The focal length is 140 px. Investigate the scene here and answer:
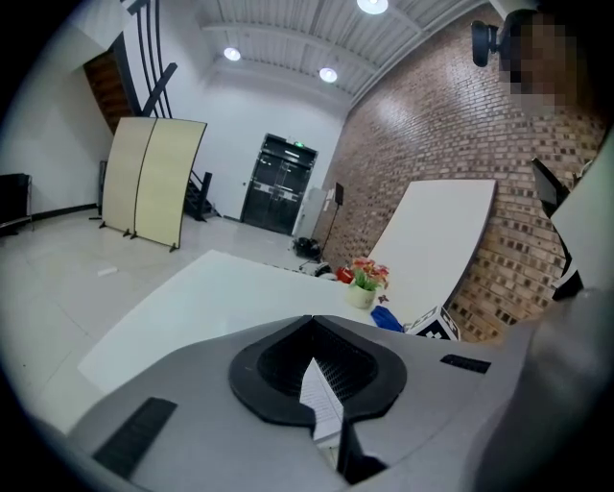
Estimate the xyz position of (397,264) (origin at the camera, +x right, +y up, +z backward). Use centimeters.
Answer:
(74.6, -16.6, -111.4)

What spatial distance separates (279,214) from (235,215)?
158.7 centimetres

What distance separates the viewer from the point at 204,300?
30.8cm

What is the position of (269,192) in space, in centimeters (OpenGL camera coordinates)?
(-143.0, 186.6, -489.2)

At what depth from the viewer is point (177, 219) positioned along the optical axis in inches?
63.86

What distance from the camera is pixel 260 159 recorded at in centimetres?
447.4

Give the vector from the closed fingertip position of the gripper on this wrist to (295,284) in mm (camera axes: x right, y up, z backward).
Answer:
(-61, -104, -452)

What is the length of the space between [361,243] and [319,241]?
174.5 centimetres

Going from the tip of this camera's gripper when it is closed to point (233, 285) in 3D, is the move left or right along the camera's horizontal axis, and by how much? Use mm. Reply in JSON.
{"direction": "left", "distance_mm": 244}

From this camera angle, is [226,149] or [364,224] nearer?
[364,224]

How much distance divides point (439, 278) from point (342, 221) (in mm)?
2270

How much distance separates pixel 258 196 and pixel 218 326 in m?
5.22

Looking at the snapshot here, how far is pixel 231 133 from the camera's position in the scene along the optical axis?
3.88 metres

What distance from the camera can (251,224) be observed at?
16.563ft

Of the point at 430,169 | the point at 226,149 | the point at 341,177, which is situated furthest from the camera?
the point at 226,149

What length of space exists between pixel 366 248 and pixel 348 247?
0.45 m

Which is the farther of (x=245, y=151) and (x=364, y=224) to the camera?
(x=245, y=151)

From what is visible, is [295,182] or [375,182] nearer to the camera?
[375,182]

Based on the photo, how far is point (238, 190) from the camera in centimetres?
456.0

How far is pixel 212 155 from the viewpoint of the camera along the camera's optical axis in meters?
3.93

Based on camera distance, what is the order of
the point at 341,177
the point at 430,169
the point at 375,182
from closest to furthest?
the point at 430,169
the point at 375,182
the point at 341,177

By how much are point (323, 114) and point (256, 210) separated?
4.42 metres

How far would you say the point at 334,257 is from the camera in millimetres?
2803

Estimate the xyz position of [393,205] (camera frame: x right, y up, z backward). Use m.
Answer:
(1.050, 0.498, -1.626)

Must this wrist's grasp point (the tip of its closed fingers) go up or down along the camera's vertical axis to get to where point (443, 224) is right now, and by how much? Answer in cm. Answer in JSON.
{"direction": "up", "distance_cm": 21.1}

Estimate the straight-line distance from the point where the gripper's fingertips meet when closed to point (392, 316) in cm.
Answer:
50.5

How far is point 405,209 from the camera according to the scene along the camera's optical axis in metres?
1.29
